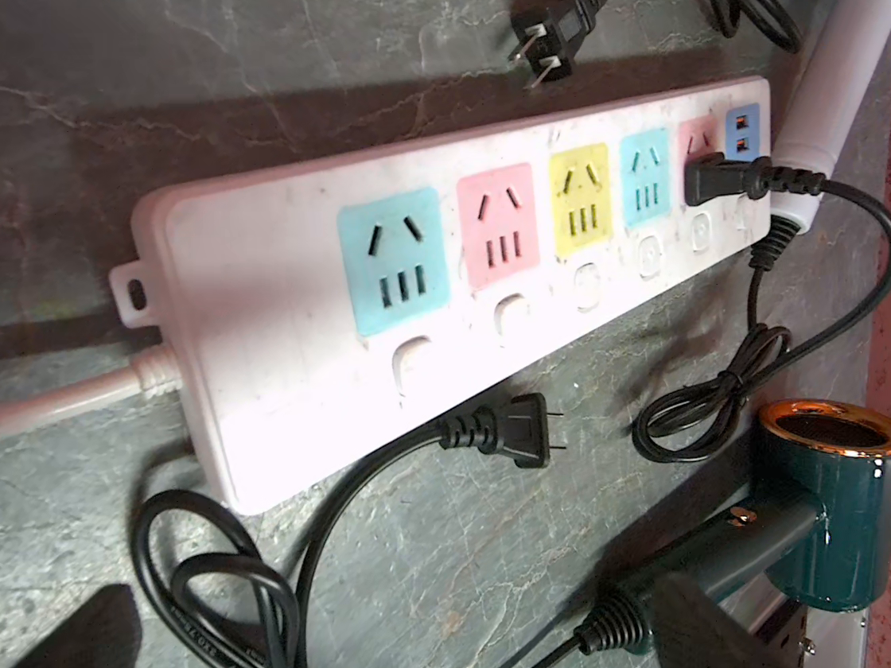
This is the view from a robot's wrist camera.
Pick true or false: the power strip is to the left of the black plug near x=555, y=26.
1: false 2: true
2
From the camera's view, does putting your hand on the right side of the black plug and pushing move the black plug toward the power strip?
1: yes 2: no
1
